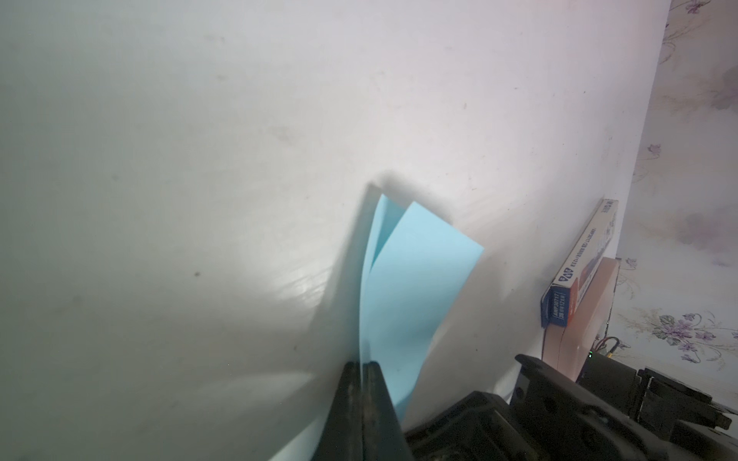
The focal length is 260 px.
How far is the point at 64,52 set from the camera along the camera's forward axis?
0.04m

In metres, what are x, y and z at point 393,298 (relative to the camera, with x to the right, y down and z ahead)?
(0.011, 0.026, 0.102)

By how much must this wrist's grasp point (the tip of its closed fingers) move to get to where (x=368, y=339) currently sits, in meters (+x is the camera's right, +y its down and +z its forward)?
(0.001, -0.010, 0.005)

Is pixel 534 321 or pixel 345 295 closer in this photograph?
pixel 345 295

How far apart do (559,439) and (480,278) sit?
0.264ft

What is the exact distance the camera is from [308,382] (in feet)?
0.29

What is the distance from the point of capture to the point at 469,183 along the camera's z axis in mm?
120

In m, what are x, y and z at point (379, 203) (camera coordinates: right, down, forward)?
(0.005, -0.007, 0.086)

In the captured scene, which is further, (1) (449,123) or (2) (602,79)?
(2) (602,79)

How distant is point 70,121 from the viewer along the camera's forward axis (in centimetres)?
4.2

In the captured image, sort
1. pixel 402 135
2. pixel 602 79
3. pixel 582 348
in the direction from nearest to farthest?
pixel 402 135 → pixel 602 79 → pixel 582 348

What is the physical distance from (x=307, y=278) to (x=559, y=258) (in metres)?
0.28

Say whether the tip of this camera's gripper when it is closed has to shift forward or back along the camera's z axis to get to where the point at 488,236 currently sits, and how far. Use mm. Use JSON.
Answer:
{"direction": "forward", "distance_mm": 48}

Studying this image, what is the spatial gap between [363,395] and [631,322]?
2.905 ft

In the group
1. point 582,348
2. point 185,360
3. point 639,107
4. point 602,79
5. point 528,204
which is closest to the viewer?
point 185,360

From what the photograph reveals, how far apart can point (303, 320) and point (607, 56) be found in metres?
0.33

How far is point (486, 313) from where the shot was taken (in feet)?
0.54

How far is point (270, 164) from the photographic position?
63 millimetres

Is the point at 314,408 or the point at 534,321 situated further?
the point at 534,321

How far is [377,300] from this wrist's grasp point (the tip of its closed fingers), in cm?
2.5

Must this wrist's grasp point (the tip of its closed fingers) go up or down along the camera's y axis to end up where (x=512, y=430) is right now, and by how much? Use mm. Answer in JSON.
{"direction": "down", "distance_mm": 53}

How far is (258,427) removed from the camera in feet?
0.26

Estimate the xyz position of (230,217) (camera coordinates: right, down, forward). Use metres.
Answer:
(-0.031, -0.002, 0.060)

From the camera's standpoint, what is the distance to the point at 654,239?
0.57 m

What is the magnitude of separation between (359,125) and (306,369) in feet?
0.25

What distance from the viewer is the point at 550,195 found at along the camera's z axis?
0.656 ft

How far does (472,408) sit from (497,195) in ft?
0.38
